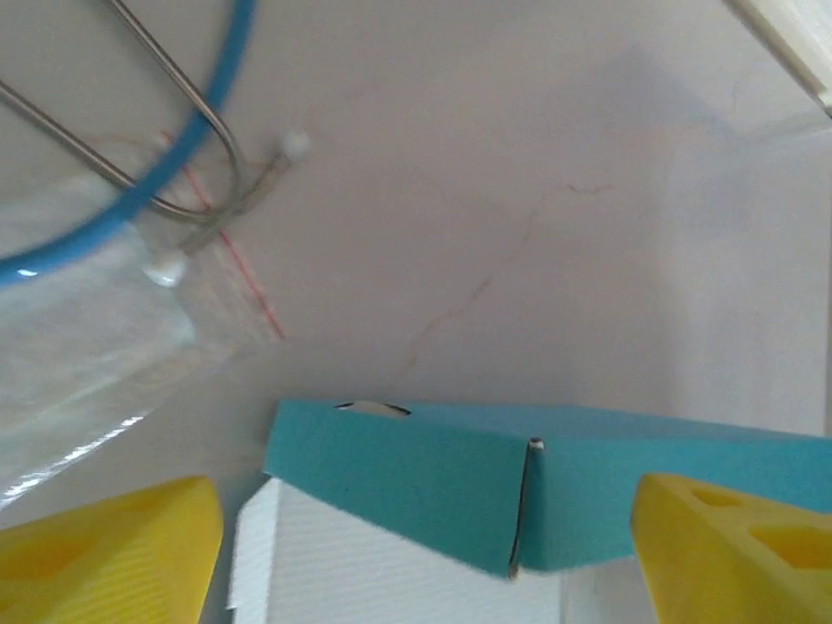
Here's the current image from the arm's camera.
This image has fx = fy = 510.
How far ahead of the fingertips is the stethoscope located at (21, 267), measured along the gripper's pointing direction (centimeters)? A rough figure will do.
8 centimeters or so.
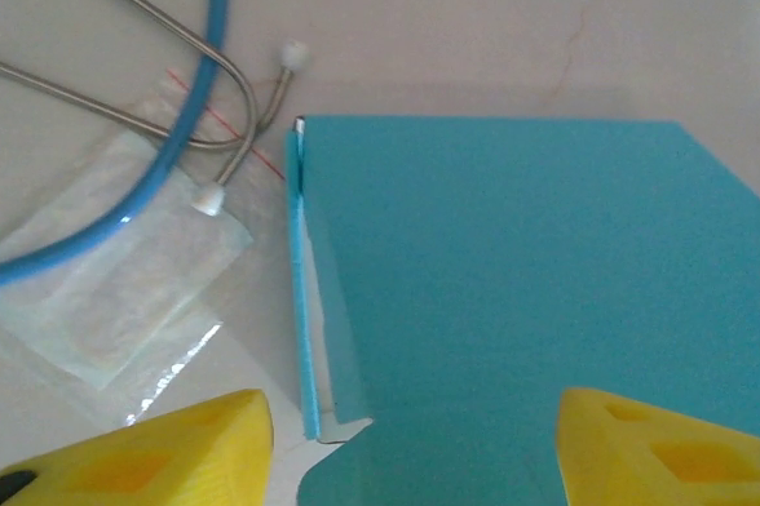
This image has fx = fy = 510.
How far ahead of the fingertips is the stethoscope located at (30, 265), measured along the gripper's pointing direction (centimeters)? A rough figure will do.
9 centimeters or so.
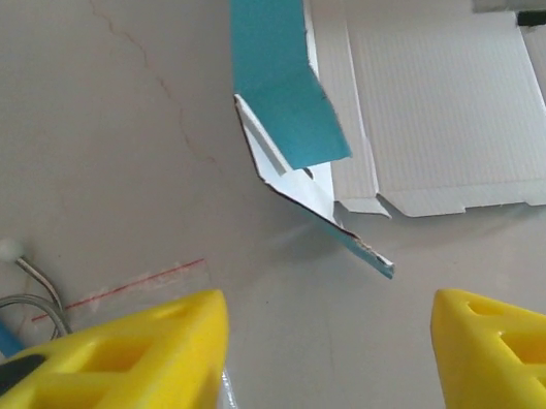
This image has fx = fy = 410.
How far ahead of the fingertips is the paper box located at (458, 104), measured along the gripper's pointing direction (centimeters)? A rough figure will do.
19 centimeters or so.
